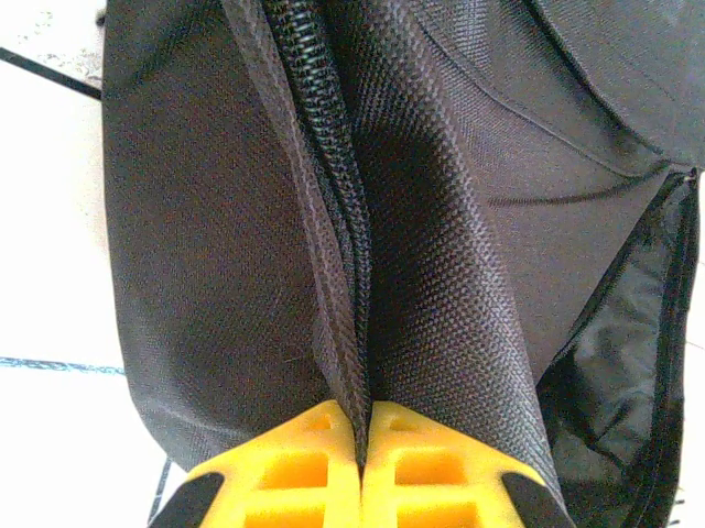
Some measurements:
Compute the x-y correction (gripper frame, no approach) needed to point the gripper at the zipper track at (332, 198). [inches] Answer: left 0.2 in, up 1.8 in
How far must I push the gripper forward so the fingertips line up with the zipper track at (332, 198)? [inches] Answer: 0.7 in
